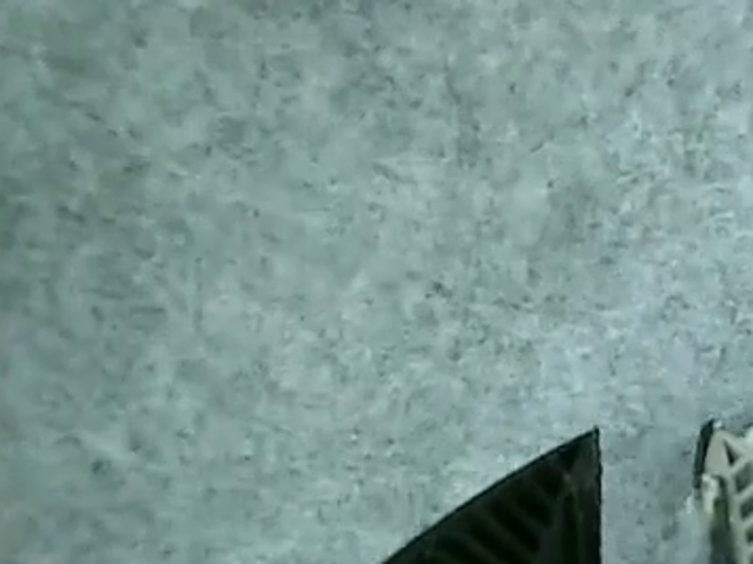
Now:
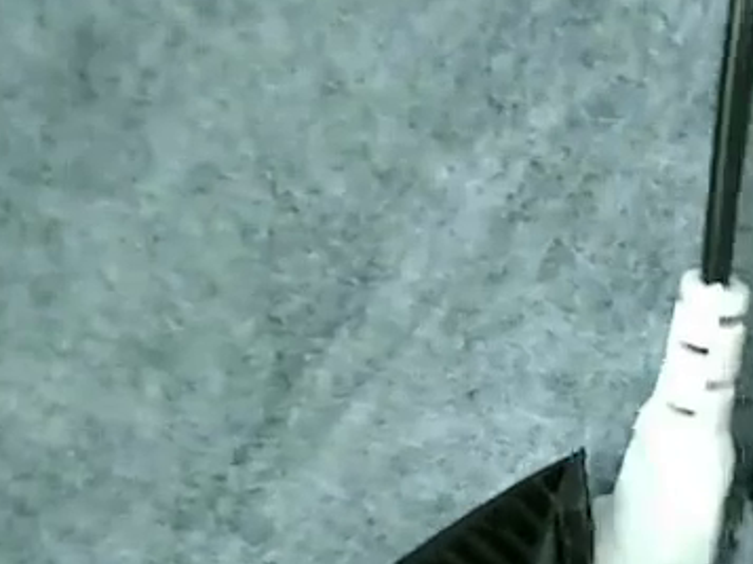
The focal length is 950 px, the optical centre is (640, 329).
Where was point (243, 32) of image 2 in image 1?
[720, 184]
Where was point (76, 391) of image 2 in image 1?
hidden
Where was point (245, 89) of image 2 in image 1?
[715, 231]
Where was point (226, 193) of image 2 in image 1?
[685, 318]
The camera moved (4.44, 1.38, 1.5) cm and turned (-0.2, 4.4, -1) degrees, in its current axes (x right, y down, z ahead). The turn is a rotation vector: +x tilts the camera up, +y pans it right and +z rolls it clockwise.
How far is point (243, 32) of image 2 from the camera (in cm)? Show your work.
Same point in image 1: (720, 184)
Lens distortion: small
Corrected for the turn = (720, 184) rotated by (0.2, -4.4, 1) degrees = (649, 182)
Disparity in x = 649 - 243 = 406 px
Pixels from centre = 649 - 640 = 9 px
Depth = (focal length · move right - pixels from centre · move ahead) / disparity = (950 · 4.44 - 9 · 1.5) / 406 = (4218 - 13.5) / 406 = 4204.5 / 406 = 10.4 cm
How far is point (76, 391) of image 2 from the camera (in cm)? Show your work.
Same point in image 1: hidden, so can't triangulate
Depth by eye ≈ 12.3 cm
